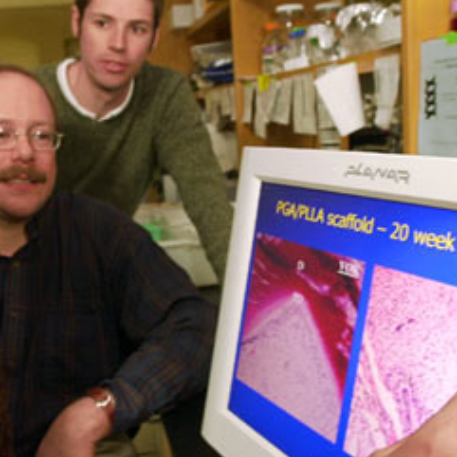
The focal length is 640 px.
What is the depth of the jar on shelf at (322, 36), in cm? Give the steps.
Opposite edges: (324, 2), (325, 62)
Physical size: about 13.9 cm
Size in pixels = sqrt((325 - 324)^2 + (62 - 2)^2) = 60 px
Depth = focal length * physical size / size in pixels = 640 * 13.9 / 60 = 148.3 cm
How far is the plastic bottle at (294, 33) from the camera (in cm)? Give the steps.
Opposite edges: (288, 3), (295, 70)
Physical size: about 18.5 cm
Size in pixels = sqrt((295 - 288)^2 + (70 - 3)^2) = 67 px
Depth = focal length * physical size / size in pixels = 640 * 18.5 / 67 = 176.7 cm
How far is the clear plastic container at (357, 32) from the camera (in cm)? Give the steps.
Opposite edges: (355, 3), (355, 55)
Physical size: about 11.2 cm
Size in pixels = 55 - 3 = 52 px
Depth = focal length * physical size / size in pixels = 640 * 11.2 / 52 = 137.8 cm
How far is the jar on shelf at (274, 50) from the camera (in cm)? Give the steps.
Opposite edges: (274, 20), (270, 74)
Physical size: about 16.3 cm
Size in pixels = sqrt((274 - 270)^2 + (74 - 20)^2) = 54 px
Depth = focal length * physical size / size in pixels = 640 * 16.3 / 54 = 193.2 cm
